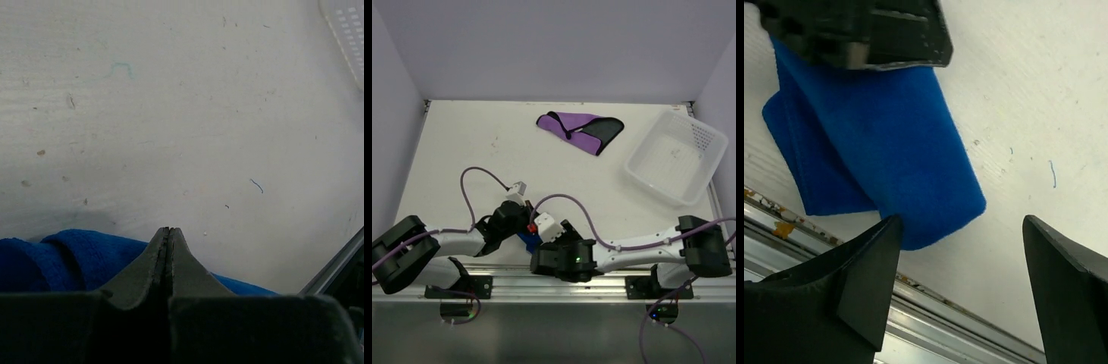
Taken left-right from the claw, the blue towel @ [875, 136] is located 4.5 centimeters left.
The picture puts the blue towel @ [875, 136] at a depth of 15.6 centimeters.
